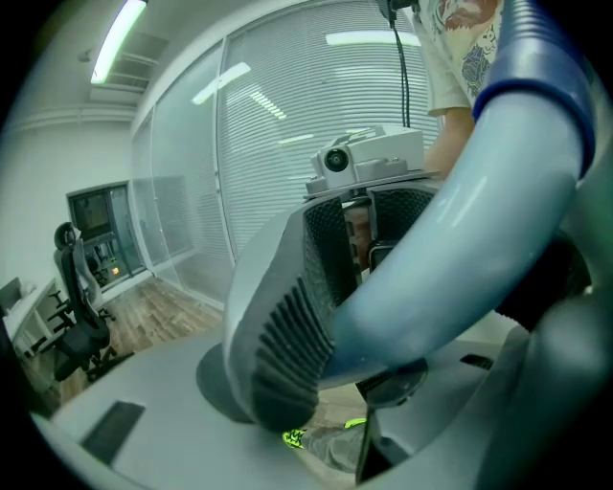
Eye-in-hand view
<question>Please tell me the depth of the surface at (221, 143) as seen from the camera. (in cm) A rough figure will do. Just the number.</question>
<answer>73</answer>
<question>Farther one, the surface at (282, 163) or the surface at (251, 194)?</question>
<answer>surface at (251, 194)</answer>
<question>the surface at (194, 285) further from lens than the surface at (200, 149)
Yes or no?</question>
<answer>yes</answer>
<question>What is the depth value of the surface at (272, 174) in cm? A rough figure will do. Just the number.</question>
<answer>71</answer>
